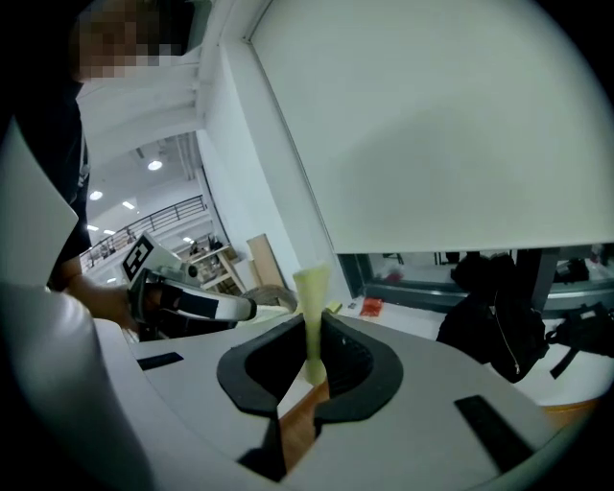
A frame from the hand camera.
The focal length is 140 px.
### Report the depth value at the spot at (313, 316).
97 mm

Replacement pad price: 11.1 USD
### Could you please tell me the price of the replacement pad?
The replacement pad costs 11.1 USD.

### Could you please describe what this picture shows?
A wide-angle view shows a gripper with black jaws around a pale yellow-green object, with a person holding a device on the left, a large pale panel or blind behind, and black bags on the right.

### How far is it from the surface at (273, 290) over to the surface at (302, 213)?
538 mm

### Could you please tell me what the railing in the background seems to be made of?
The railing appears to be made of metal.

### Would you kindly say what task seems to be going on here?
A gripper seems to be holding or picking up an object between its jaws.

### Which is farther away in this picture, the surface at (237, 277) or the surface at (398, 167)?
the surface at (237, 277)

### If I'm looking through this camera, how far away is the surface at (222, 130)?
853 mm

